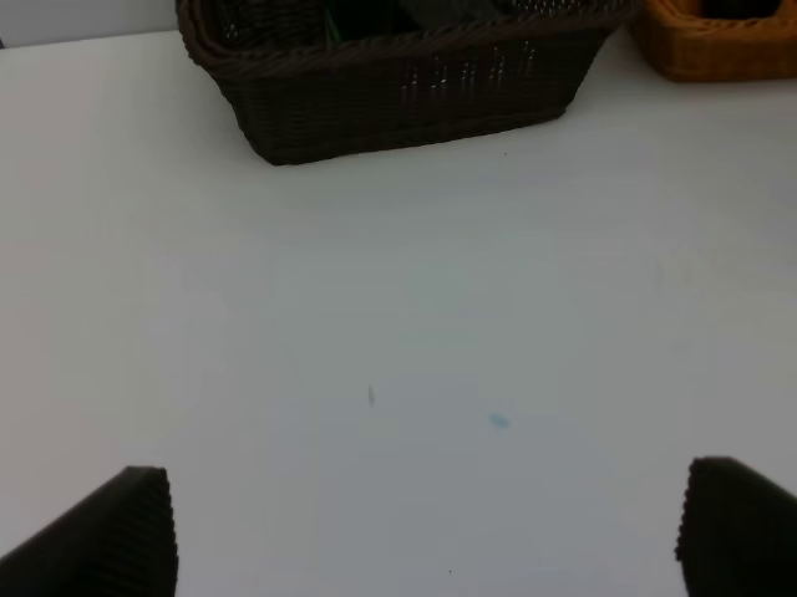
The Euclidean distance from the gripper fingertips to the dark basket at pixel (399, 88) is 41.7 cm.
